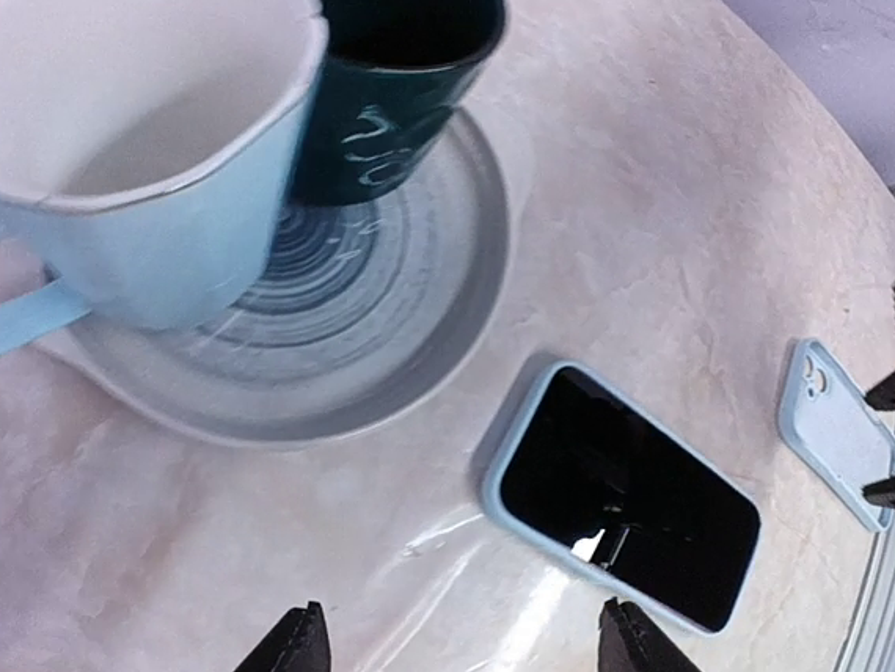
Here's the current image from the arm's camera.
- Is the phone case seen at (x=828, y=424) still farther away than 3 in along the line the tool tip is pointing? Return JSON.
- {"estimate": true}
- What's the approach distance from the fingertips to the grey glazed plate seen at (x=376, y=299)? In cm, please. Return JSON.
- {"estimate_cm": 13.5}
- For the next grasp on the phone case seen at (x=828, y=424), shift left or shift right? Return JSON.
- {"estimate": "right"}
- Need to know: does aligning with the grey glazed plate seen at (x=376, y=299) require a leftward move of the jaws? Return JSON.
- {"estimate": true}
